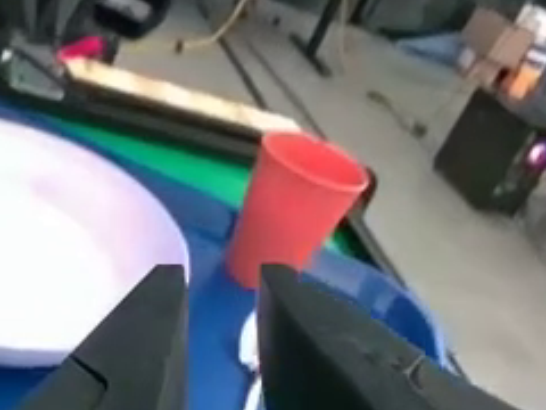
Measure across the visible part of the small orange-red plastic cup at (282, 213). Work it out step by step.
True size ≈ 6.5 cm
Opposite edges: (244, 200), (333, 230)
Size in the image = sqrt((333 - 244)^2 + (230 - 200)^2) = 94 px
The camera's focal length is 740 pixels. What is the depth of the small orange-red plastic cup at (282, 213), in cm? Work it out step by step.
Depth = focal length * true size / size in the image = 740 * 6.5 / 94 = 51.2 cm
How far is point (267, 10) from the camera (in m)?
4.991
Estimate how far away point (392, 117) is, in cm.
432.6
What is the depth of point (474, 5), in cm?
535.1
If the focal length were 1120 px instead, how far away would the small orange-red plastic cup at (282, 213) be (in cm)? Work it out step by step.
Depth = focal length * true size / size in the image = 1120 * 6.5 / 94 = 77.4 cm
